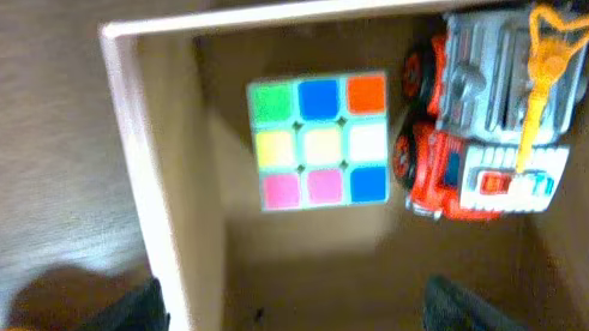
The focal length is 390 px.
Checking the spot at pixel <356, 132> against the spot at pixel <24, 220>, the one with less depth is the spot at pixel <356, 132>.
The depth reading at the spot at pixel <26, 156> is 228 millimeters.
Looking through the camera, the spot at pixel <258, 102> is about 158 millimeters away.
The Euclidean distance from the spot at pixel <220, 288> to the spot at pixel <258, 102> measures 102 millimeters.
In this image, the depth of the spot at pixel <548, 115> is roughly 144 millimeters.
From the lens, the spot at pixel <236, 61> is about 210 millimeters away.
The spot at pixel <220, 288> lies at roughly 202 millimeters from the camera.
